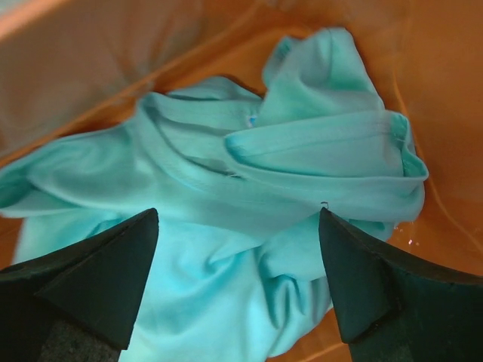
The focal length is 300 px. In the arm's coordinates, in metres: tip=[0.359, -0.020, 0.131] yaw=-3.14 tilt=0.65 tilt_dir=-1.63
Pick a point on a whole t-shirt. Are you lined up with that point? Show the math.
Whole t-shirt: at (238, 169)
Spot straight below the gripper: (236, 194)
Error right in the picture ≈ 0.001 m
Error up in the picture ≈ 0.018 m
Picture right, in the arm's axes = (cos(yaw), sin(yaw)) = (cos(-3.14), sin(-3.14)) = (-1.000, -0.002)
Picture up, in the arm's axes = (-sin(yaw), cos(yaw)) = (0.002, -1.000)
Move = error right × picture right + error up × picture up = 0.001 × (-1.000, -0.002) + 0.018 × (0.002, -1.000) = (-0.001, -0.018) m
Goal = tip + move = (0.359, -0.020) + (-0.001, -0.018) = (0.358, -0.038) m
Distance to move = √((-0.001)² + (-0.018)²) = 0.018 m
Lined up (within 0.02 m)? 0.018 < 0.02, so yes
